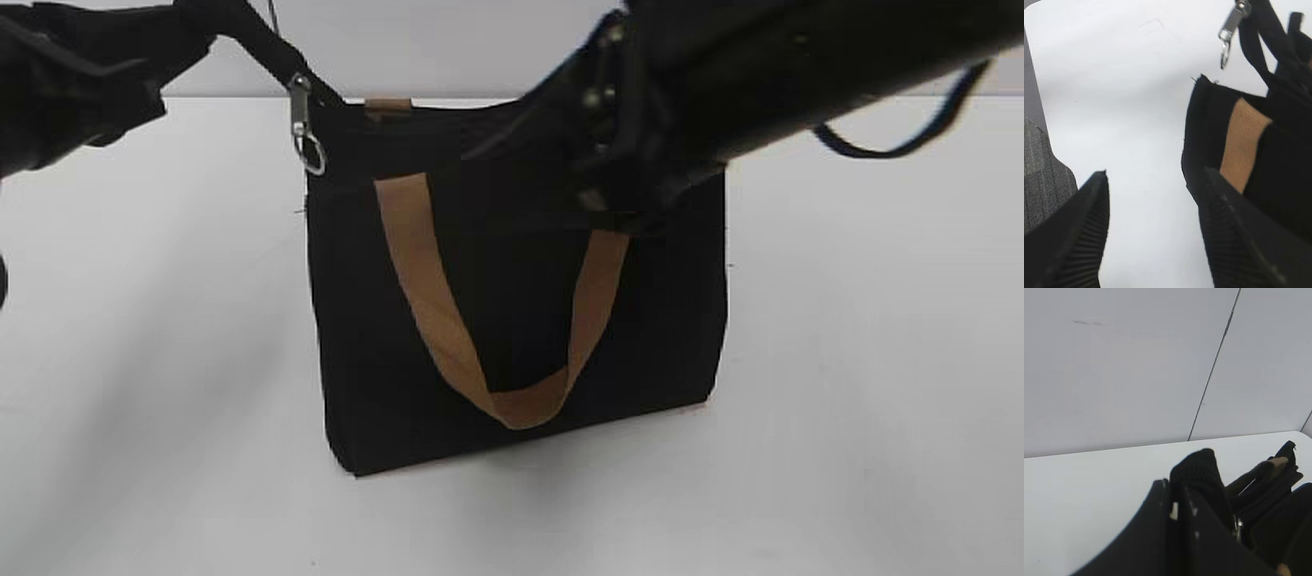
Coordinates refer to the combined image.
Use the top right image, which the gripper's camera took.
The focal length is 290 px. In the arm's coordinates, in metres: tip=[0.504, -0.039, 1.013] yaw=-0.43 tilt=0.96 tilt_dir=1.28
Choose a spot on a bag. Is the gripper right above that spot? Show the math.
Bag: pixel (1300, 192)
Spot straight below the gripper: (1195, 262)
Offset right in the picture: about 0.085 m
Offset up in the picture: about 0.026 m
Picture right, in the arm's axes = (cos(yaw), sin(yaw)) = (cos(-0.43), sin(-0.43)) = (0.909, -0.417)
Picture up, in the arm's axes = (-sin(yaw), cos(yaw)) = (0.417, 0.909)
Move = offset right * picture right + offset up * picture up = 0.085 * (0.909, -0.417) + 0.026 * (0.417, 0.909) = (0.088, -0.012) m
New position = tip + move = (0.504, -0.039) + (0.088, -0.012) = (0.592, -0.051) m
Distance to move = sqrt(0.088^2 + (-0.012)^2) = 0.089 m
Lined up (within 0.02 m)? 0.089 >= 0.02, so no
